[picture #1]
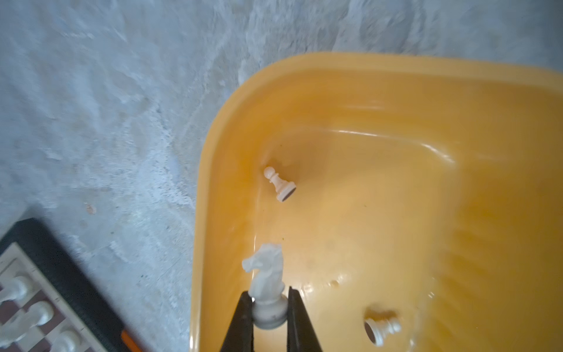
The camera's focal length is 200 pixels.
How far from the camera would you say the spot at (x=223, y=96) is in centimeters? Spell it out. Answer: Fifteen centimetres
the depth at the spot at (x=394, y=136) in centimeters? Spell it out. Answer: Thirteen centimetres
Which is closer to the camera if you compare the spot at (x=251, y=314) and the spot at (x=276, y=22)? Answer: The spot at (x=251, y=314)
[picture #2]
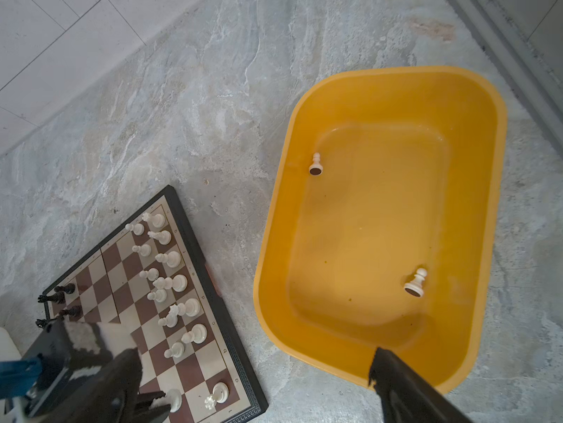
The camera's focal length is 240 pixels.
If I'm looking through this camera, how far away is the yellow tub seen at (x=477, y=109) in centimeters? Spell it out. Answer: Twenty-two centimetres
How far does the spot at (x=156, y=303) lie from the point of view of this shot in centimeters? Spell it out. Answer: Twenty-nine centimetres
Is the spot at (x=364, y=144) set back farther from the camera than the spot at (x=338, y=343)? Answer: Yep
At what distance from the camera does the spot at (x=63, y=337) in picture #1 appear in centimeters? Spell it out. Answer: Seventeen centimetres
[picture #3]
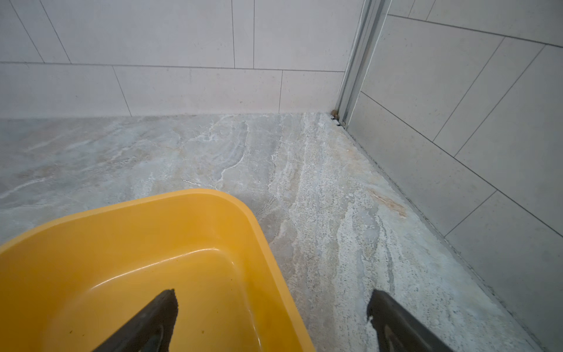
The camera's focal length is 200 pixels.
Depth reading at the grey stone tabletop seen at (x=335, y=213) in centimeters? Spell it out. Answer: Twenty-four centimetres
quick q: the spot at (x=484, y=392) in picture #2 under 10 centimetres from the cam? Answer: Nope
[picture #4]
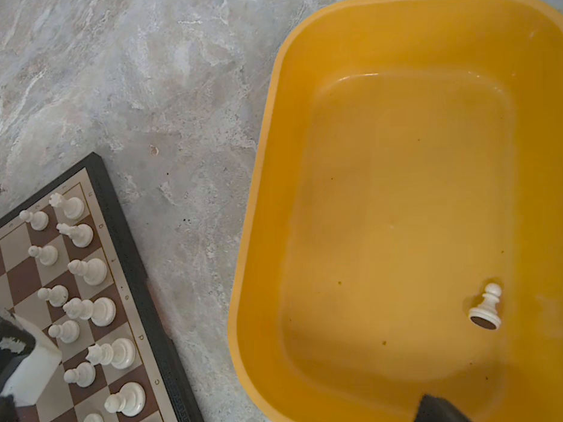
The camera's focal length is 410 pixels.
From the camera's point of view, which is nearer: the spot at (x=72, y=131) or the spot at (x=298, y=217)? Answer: The spot at (x=298, y=217)
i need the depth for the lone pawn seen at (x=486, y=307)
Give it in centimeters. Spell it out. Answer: Twenty-seven centimetres
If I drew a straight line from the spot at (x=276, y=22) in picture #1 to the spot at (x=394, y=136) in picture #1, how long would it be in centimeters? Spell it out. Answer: Eleven centimetres
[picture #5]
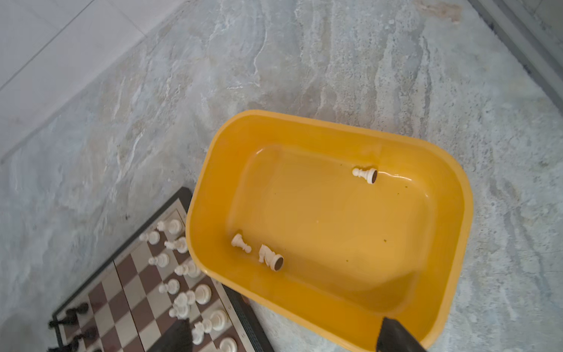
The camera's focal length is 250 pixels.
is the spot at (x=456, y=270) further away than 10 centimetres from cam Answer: Yep
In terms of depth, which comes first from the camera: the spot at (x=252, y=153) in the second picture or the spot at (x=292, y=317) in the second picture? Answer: The spot at (x=292, y=317) in the second picture
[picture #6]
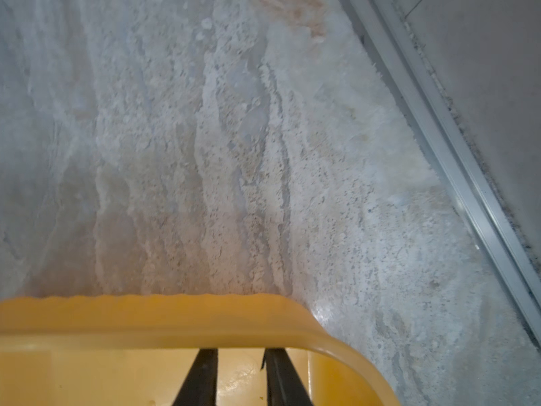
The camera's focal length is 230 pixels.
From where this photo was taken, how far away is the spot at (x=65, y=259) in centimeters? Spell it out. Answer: Thirteen centimetres
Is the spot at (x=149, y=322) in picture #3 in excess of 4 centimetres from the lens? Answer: Yep
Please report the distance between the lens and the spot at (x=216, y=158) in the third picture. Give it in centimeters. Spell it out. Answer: Thirty centimetres
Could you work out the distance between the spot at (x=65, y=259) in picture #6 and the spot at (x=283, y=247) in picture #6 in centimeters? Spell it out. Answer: Fourteen centimetres
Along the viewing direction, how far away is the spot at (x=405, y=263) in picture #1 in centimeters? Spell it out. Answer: Fourteen centimetres
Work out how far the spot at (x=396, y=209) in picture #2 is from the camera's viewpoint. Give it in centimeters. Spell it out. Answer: Twenty-six centimetres
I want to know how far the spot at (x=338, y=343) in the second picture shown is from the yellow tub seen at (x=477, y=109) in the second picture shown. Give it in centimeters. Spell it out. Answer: Twenty-two centimetres
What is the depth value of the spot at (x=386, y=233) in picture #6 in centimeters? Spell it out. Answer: Sixteen centimetres
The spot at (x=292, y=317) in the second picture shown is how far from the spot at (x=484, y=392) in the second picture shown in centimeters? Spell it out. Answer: Seventeen centimetres
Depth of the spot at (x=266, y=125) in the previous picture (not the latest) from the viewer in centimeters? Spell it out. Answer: Twenty-nine centimetres
